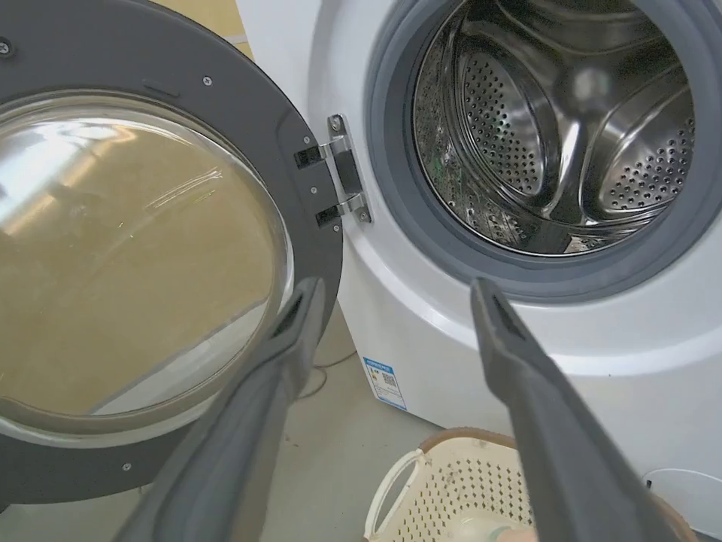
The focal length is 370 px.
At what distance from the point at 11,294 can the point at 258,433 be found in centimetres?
37.8

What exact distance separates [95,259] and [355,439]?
530 mm

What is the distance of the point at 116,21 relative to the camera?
12.07 inches

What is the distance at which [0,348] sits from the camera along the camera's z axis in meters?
0.328

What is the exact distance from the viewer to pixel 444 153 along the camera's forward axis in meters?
0.730

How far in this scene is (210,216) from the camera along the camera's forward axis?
392 mm

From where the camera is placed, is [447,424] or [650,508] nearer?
[650,508]

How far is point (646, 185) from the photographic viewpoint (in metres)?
0.567

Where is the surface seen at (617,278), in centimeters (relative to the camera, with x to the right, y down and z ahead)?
(23.8, 0.7, 32.5)

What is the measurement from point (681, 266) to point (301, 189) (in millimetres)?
377

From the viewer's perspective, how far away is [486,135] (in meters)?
0.718

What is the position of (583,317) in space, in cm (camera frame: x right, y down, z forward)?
(22.9, 4.8, 36.6)

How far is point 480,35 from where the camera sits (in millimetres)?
639

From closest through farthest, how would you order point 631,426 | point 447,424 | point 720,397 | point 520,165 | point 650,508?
point 650,508 < point 720,397 < point 631,426 < point 447,424 < point 520,165

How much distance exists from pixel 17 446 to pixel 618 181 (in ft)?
2.781

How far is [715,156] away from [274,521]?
2.343ft

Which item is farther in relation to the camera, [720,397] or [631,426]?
[631,426]

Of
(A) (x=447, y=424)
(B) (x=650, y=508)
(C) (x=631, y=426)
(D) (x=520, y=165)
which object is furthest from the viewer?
(D) (x=520, y=165)

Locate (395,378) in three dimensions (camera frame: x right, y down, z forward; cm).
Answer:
(5.9, 18.5, 63.9)

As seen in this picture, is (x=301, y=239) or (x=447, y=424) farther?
(x=447, y=424)

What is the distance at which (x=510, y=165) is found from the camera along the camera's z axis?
713mm

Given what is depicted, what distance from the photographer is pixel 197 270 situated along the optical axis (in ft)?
1.307
